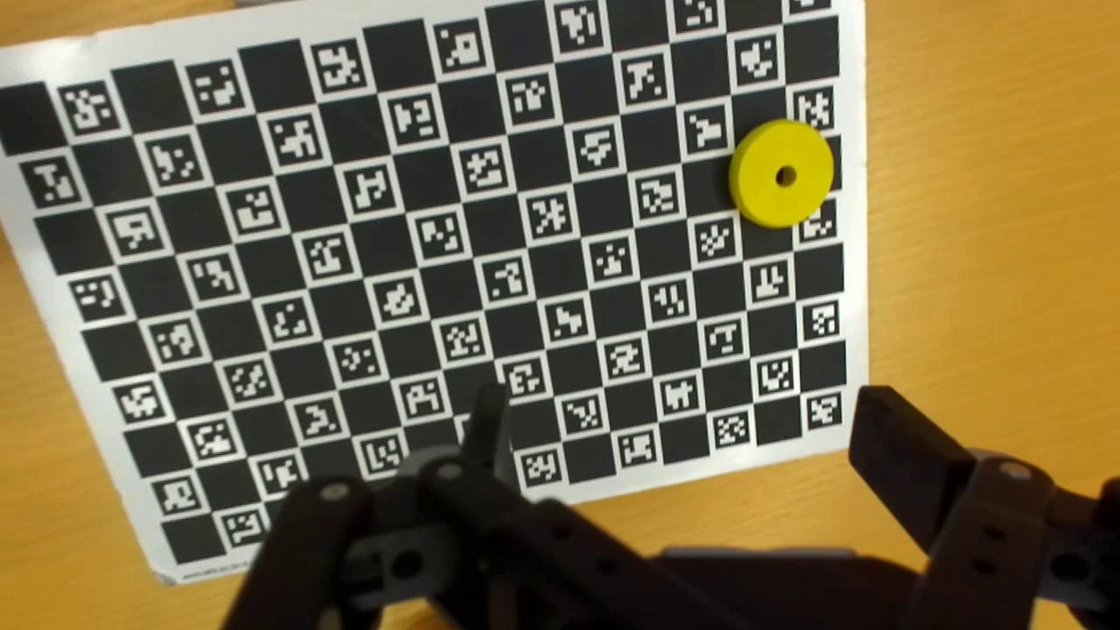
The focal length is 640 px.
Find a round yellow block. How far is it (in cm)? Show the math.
Position in the image: (783, 154)
Endpoints: (781, 120), (781, 227)
Size in the image = 227 - 120 = 107 px
True size ≈ 3.7 cm
Depth = focal length × true size / size in the image = 640 × 3.7 / 107 = 22.1 cm
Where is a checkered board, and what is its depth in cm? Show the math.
Position in the image: (367, 206)
Endpoints: (44, 323), (863, 191)
Size in the image = √((863 - 44)² + (323 - 191)²) = 830 px
True size ≈ 29.8 cm
Depth = focal length × true size / size in the image = 640 × 29.8 / 830 = 23.0 cm
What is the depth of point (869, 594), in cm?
8.8
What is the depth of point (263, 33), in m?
0.20
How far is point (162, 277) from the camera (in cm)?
22.3
